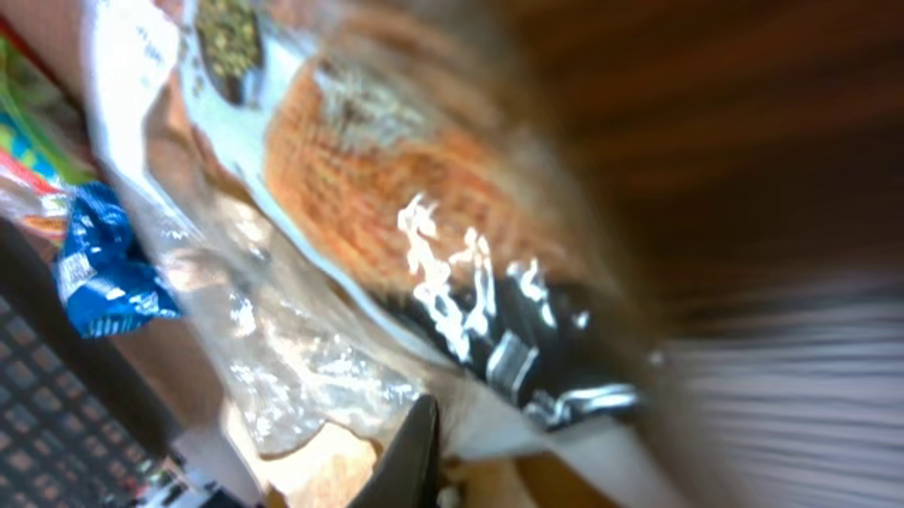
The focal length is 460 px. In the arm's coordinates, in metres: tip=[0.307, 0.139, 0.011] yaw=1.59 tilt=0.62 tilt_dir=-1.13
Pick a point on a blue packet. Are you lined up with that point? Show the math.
Blue packet: pixel (115, 295)
Spot straight below the gripper: (494, 355)
Gap right in the picture: about -0.147 m
Gap up in the picture: about -0.035 m (as if seen from straight overhead; perspective puts the point's pixel above the landing spot)
Picture right, in the arm's axes = (cos(yaw), sin(yaw)) = (cos(1.59), sin(1.59)) = (-0.019, 1.000)
Picture up, in the arm's axes = (-sin(yaw), cos(yaw)) = (-1.000, -0.019)
Move = gap right * picture right + gap up * picture up = -0.147 * (-0.019, 1.000) + (-0.035) * (-1.000, -0.019) = (0.038, -0.146) m
Target = tip + move = (0.307, 0.139) + (0.038, -0.146) = (0.345, -0.007) m
Distance to move = sqrt(0.038^2 + (-0.146)^2) = 0.151 m
Lined up (within 0.02 m)? 0.151 >= 0.02, so no
